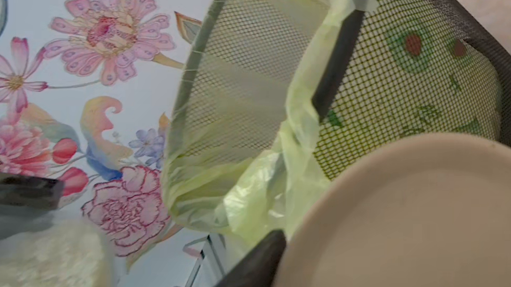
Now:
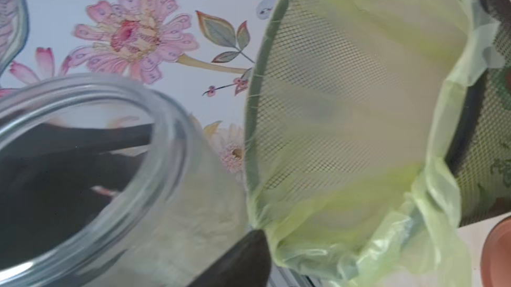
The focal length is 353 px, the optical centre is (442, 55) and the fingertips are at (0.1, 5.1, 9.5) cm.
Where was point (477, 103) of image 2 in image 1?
[348, 44]
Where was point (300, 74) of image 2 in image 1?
[242, 55]
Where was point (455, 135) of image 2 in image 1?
[324, 74]
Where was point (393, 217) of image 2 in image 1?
[261, 155]
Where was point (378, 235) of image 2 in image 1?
[247, 173]
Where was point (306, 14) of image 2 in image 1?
out of view
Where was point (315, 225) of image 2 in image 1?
[220, 188]
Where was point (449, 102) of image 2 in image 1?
[324, 44]
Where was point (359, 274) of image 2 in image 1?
[228, 215]
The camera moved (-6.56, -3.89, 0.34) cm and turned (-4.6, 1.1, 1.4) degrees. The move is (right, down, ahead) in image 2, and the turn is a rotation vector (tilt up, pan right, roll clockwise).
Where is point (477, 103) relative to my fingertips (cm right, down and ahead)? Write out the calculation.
In image 1: (348, 44)
Lens distortion: small
Corrected for the turn = (348, 44) rotated by (4.6, -1.1, -1.4) degrees = (340, 18)
Parallax in x = 340 - 477 = -137 px
Pixels from centre = 340 - 442 = -102 px
Depth = (focal length * move right - pixels from centre * move ahead) / parallax = (353 * (-6.56) - (-102) * 0.34) / (-137) = (-2315.68 - (-34.68)) / (-137) = -2281 / (-137) = 16.6 cm
Right of the camera ≈ 1.7 cm
Down from the camera ≈ 2.1 cm
Offset = (right, down, depth) - fingertips = (1.7, 2.1, 16.6) - (0.1, 5.1, 9.5) = (1.6, -3.0, 7.1) cm
Would closing now pinch that exact spot? no
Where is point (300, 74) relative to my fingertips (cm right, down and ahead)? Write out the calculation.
In image 1: (242, 55)
Lens distortion: small
Corrected for the turn = (242, 55) rotated by (4.6, -1.1, -1.4) degrees = (232, 31)
Parallax in x = 232 - 300 = -68 px
Pixels from centre = 232 - 442 = -210 px
Depth = (focal length * move right - pixels from centre * move ahead) / parallax = (353 * (-6.56) - (-210) * 0.34) / (-68) = (-2315.68 - (-71.4)) / (-68) = -2244.28 / (-68) = 33.0 cm
Right of the camera ≈ -13.3 cm
Down from the camera ≈ 1.6 cm
Offset = (right, down, depth) - fingertips = (-13.3, 1.6, 33.0) - (0.1, 5.1, 9.5) = (-13.4, -3.5, 23.5) cm
Would closing now pinch that exact spot? no
